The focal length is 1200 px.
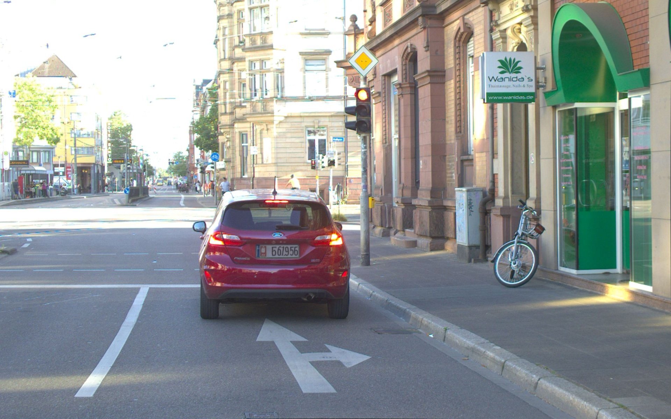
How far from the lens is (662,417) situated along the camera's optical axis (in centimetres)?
744

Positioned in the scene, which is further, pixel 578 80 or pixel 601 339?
pixel 578 80

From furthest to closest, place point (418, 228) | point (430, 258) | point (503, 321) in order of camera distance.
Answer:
point (418, 228)
point (430, 258)
point (503, 321)

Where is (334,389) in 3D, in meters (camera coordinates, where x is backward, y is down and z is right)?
(-9.01, 1.38, 0.01)

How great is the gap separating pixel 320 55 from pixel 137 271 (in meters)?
52.4

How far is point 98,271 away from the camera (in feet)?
66.7

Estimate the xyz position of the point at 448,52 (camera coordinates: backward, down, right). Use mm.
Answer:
(-23537, -2991, 2260)

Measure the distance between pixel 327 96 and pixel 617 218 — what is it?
56338 mm

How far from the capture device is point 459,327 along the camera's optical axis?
1205 cm

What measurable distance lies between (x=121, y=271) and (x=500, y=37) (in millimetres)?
7466

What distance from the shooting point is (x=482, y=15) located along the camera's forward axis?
21.3 meters

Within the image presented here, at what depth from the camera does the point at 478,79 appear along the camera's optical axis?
2260 centimetres

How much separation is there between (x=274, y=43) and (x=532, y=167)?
5337 centimetres

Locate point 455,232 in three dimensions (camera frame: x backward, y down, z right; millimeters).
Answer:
(-23335, 515, 2391)

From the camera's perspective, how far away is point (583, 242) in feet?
55.3

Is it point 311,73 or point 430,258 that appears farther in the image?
point 311,73

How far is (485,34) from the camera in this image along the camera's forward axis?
21097mm

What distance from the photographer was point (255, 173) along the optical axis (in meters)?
78.5

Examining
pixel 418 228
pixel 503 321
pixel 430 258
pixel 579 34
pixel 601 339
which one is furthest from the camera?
pixel 418 228

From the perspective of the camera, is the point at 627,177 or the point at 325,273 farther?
the point at 627,177

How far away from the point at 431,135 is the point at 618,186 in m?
8.22

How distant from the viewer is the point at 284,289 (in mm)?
12943

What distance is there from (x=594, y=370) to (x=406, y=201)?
19.8 meters
